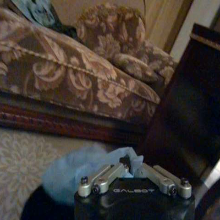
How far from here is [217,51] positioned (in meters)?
0.548

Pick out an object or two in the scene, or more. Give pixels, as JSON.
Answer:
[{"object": "bag", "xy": [71, 171]}]

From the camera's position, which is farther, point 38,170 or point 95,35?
point 95,35

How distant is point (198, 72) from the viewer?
60.9 centimetres

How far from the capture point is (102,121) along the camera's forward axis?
42.46 inches

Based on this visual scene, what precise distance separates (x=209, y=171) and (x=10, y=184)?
156.6 cm

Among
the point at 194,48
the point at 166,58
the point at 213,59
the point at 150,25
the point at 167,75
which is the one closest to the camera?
the point at 213,59

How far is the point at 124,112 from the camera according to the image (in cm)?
100.4

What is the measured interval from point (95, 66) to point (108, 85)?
4.31 inches

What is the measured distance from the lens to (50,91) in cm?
74.4

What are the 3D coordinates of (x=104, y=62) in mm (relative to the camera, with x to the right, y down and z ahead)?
(-35, -229, 966)

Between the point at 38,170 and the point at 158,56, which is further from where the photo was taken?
the point at 158,56

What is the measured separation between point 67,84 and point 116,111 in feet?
1.102

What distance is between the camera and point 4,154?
782 millimetres

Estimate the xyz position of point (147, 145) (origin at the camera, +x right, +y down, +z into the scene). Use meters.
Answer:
(0.191, 0.134, 0.749)

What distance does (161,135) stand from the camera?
0.741 meters

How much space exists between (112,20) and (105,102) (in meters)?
0.803

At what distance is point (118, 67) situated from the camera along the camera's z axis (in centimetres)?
126.0
